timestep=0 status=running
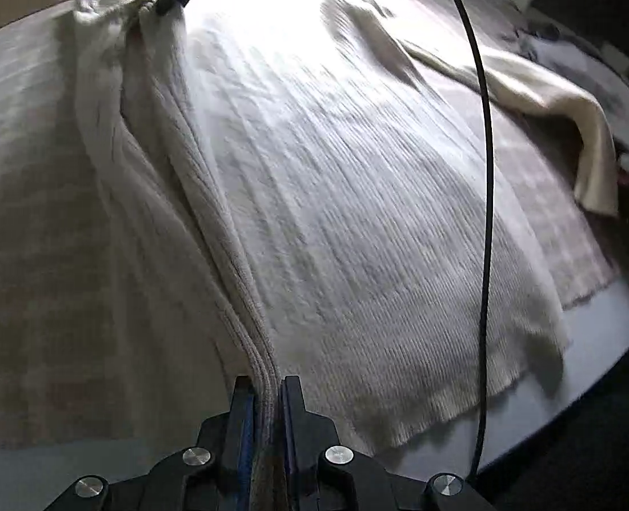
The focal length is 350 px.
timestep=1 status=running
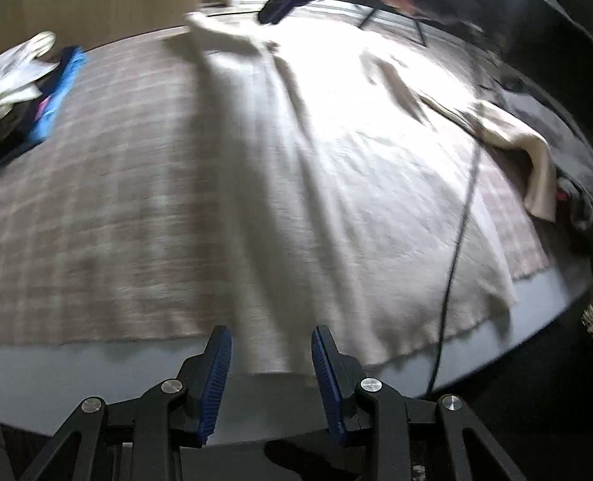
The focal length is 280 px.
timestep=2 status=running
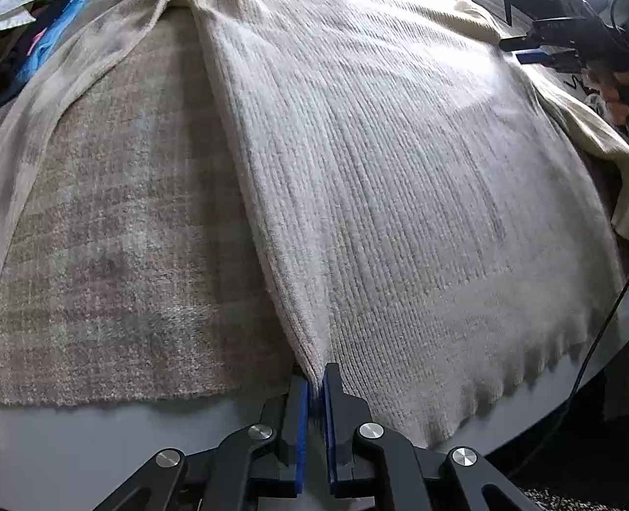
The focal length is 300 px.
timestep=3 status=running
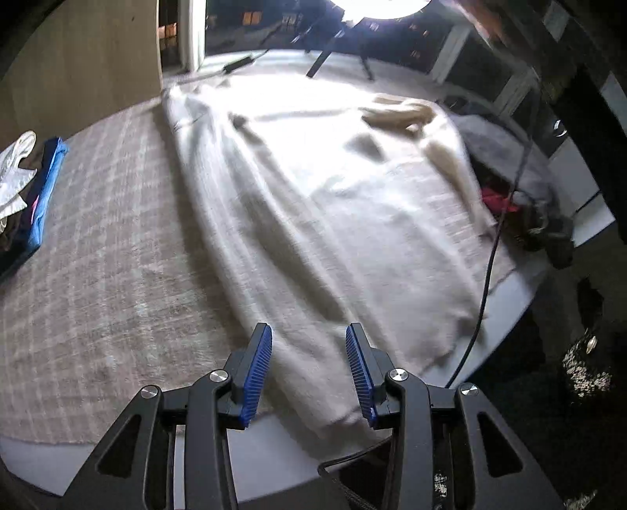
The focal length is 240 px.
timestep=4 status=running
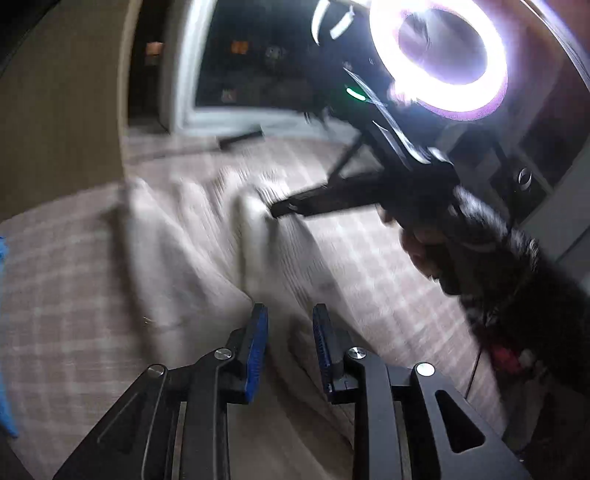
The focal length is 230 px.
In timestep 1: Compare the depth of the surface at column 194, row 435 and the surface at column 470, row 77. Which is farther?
surface at column 470, row 77

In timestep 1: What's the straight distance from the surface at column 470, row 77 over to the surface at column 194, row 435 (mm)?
910

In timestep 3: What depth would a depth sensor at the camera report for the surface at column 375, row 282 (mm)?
241

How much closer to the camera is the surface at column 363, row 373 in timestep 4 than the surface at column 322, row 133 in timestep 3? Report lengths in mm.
266

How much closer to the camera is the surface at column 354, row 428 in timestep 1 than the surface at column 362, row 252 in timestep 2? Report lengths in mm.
71

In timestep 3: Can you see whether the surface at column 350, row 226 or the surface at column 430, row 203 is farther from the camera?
surface at column 430, row 203

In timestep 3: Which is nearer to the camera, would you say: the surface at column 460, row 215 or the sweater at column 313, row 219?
sweater at column 313, row 219

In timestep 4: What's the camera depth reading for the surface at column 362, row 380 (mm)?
65

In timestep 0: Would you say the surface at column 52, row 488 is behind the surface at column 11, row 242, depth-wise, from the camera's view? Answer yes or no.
no

